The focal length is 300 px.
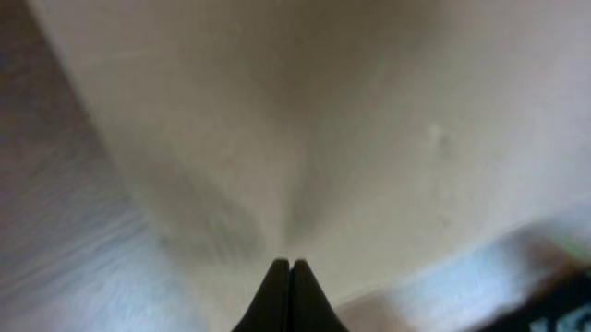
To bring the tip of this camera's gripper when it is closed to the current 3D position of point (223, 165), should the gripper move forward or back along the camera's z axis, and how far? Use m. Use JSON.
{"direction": "forward", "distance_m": 0.113}

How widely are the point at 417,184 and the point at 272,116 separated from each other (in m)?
0.139

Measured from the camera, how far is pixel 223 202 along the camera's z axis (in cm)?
21.9

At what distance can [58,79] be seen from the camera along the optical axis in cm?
16.8

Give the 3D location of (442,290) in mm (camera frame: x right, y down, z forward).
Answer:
(157, 134, 321)

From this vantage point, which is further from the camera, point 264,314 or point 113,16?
point 113,16

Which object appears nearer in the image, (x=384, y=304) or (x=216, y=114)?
(x=216, y=114)

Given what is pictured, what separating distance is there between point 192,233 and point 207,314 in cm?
8.5

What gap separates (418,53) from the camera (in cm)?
20.8

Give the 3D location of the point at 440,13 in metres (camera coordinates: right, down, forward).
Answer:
(0.096, -0.104, 0.201)

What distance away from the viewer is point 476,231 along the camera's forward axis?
0.296 m

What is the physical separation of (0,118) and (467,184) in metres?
0.340

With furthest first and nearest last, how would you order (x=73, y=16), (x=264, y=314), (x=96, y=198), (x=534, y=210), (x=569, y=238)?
(x=569, y=238), (x=534, y=210), (x=96, y=198), (x=73, y=16), (x=264, y=314)

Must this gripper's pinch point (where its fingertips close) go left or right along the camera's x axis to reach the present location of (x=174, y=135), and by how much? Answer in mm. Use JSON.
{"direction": "left", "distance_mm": 78}

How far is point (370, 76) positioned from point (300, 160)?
77mm

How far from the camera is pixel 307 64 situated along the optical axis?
194mm

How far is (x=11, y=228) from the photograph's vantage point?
0.193m

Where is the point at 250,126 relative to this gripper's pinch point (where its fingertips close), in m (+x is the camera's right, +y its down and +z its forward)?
(-0.030, -0.061, 0.106)

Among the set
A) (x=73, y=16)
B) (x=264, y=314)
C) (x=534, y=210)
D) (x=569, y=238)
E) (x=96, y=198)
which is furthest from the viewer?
(x=569, y=238)

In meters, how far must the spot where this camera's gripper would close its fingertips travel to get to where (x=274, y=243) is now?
0.153

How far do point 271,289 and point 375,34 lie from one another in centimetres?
18.0

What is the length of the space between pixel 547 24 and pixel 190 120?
268 millimetres

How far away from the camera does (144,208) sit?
0.208 m

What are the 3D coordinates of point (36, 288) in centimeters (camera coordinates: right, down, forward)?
(-18.7, 8.7, 21.3)

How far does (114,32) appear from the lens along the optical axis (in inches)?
6.45

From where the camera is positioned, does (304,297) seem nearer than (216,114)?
Yes

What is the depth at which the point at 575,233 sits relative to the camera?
335 mm
